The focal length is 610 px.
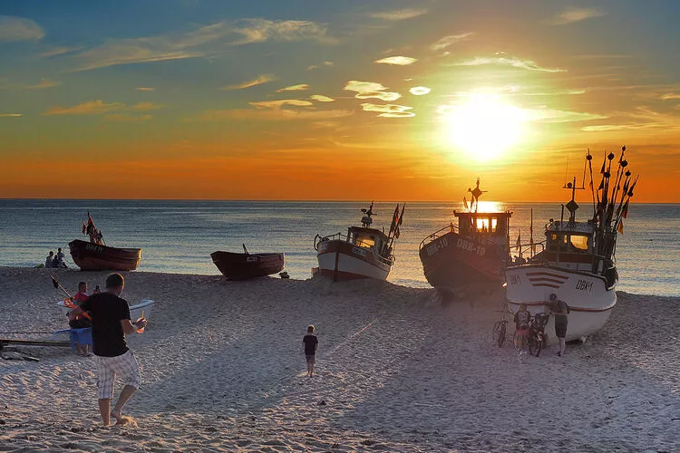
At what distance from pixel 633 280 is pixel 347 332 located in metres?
37.1

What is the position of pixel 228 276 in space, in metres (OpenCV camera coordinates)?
(-5.86, 2.66, 32.03)

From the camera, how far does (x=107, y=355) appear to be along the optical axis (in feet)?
27.2

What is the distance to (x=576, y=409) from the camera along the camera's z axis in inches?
492

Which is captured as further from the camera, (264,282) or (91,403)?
(264,282)

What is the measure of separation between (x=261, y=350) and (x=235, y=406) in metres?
6.04

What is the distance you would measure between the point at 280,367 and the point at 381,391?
3.37 m

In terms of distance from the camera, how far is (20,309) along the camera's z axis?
24625 mm

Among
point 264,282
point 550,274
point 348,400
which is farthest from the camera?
point 264,282

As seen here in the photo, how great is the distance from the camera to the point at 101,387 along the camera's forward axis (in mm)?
8484

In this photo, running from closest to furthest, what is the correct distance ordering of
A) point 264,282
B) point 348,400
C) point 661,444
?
point 661,444, point 348,400, point 264,282

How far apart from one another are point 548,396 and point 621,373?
3.51 meters

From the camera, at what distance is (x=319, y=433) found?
10.2 meters

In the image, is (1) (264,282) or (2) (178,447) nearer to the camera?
(2) (178,447)

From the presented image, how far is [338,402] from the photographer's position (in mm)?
12820

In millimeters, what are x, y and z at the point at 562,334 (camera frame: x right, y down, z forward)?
(6534, 3180, 17812)

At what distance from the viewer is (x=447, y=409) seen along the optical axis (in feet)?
40.3

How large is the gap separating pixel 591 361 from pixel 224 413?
35.5ft

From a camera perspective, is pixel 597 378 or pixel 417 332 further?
pixel 417 332

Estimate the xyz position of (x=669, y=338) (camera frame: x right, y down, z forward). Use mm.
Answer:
(11143, 3786, 20516)

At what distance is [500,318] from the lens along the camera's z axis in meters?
23.2

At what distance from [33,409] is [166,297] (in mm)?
16956

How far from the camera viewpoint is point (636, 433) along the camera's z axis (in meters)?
10.8
